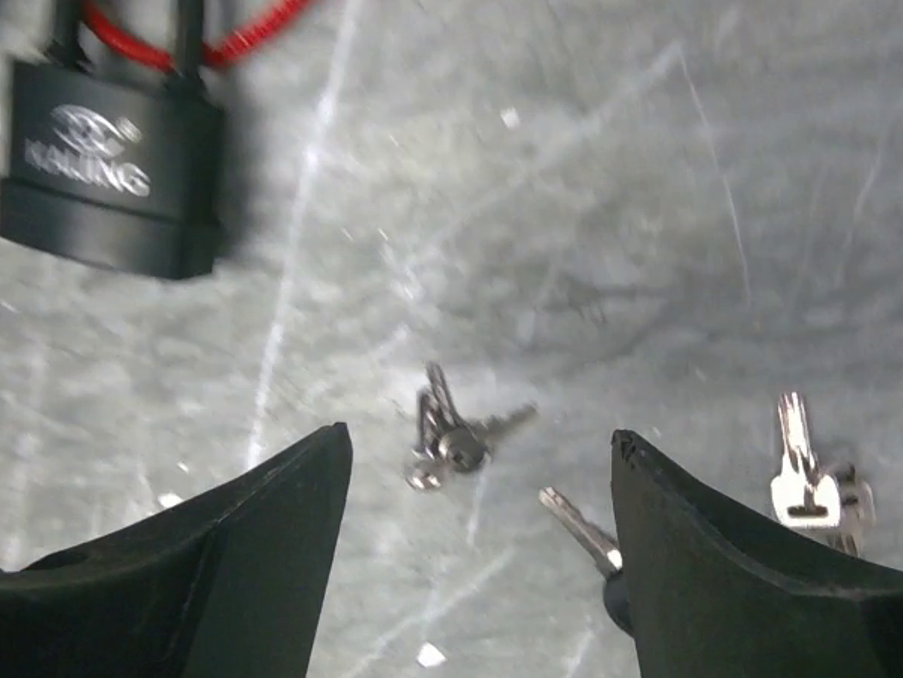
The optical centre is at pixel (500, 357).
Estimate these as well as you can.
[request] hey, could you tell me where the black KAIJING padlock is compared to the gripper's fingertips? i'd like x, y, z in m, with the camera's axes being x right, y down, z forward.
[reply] (-0.094, -0.063, 0.017)
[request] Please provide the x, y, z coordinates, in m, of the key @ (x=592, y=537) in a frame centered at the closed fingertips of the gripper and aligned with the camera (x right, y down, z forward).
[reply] (0.035, 0.039, 0.059)
